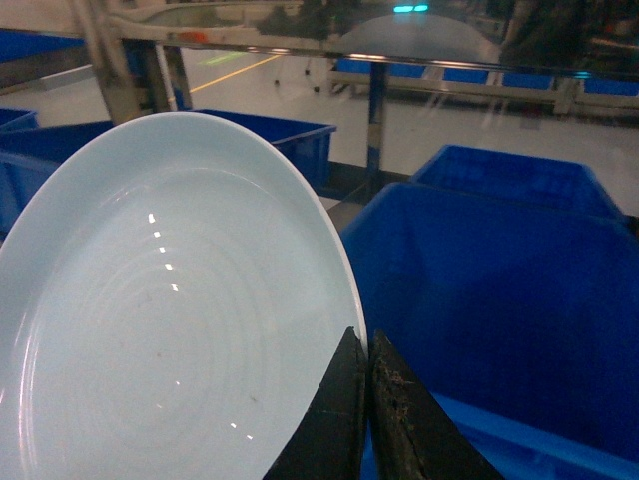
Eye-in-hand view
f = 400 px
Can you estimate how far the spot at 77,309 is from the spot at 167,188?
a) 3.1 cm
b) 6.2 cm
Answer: b
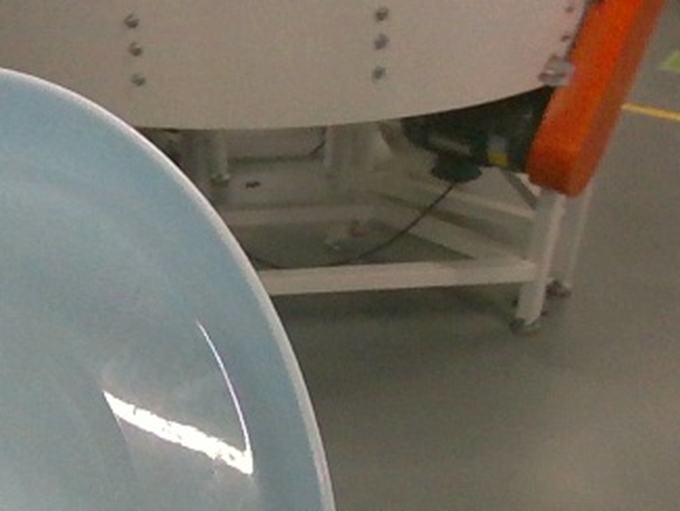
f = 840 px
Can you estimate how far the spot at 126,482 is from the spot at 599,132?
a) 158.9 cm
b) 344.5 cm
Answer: a
